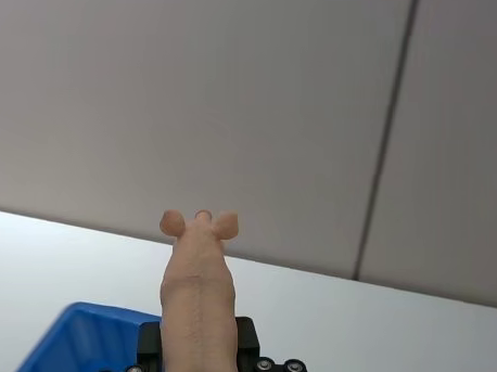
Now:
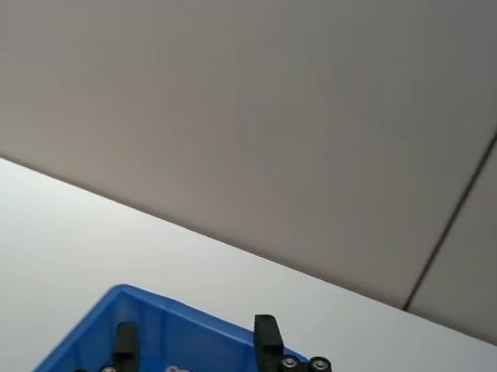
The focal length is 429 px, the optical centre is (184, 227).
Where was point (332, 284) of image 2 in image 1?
[286, 268]
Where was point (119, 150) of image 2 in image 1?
[67, 175]
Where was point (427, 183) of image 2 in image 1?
[345, 160]
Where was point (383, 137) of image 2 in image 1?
[297, 123]
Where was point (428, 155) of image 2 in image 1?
[340, 134]
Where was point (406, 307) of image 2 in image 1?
[356, 277]
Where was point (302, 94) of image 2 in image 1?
[218, 97]
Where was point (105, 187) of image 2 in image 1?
[62, 212]
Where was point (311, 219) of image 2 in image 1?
[253, 210]
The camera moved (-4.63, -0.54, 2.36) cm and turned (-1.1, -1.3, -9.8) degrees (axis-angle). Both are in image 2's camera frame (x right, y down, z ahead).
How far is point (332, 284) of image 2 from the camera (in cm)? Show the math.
Same point in image 1: (286, 268)
Lens distortion: small
Corrected for the turn = (286, 268) rotated by (1.1, 1.3, 9.8) degrees = (288, 278)
Parallax in x = 288 − 332 = -44 px
Pixels from centre = 288 − 184 = 104 px
Depth = (focal length × move right − pixels from centre × move ahead) / parallax = (429 × (-4.63) − 104 × 2.36) / (-44) = (-1986.27 − 245.44) / (-44) = -2231.71 / (-44) = 50.7 cm
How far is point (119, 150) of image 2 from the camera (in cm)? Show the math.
Same point in image 1: (67, 175)
Lens distortion: small
Corrected for the turn = (67, 175) rotated by (1.1, 1.3, 9.8) degrees = (88, 149)
Parallax in x = 88 − 119 = -31 px
Pixels from centre = 88 − 184 = -96 px
Depth = (focal length × move right − pixels from centre × move ahead) / parallax = (429 × (-4.63) − (-96) × 2.36) / (-31) = (-1986.27 − (-226.56)) / (-31) = -1759.71 / (-31) = 56.8 cm
